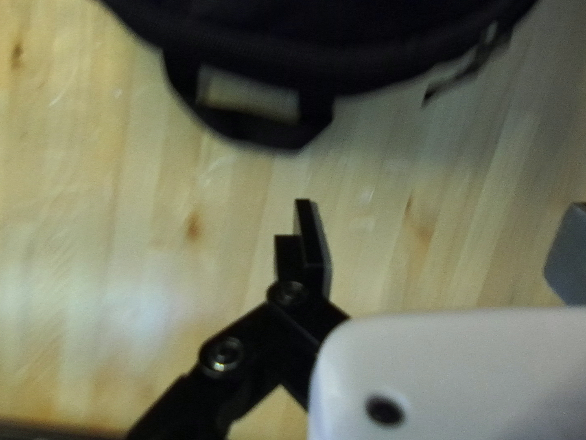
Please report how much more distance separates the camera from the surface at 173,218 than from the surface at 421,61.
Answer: 12.8 centimeters.
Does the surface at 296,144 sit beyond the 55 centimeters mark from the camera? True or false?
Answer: False.
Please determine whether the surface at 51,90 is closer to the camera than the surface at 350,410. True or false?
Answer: False.
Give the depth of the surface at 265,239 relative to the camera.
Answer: 34.3 centimeters.
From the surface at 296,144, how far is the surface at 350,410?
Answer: 26.8 centimeters.
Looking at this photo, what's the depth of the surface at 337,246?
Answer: 35.1 centimeters.
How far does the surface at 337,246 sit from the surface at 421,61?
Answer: 17.9 centimeters.
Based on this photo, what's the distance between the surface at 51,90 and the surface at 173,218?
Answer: 12.6 centimeters.
